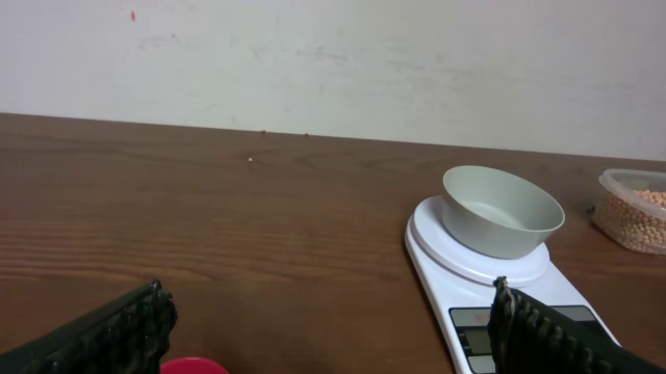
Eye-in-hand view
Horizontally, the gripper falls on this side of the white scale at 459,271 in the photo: left
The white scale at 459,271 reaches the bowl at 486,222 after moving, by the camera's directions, 2 centimetres right, 5 centimetres up and 1 centimetre back.
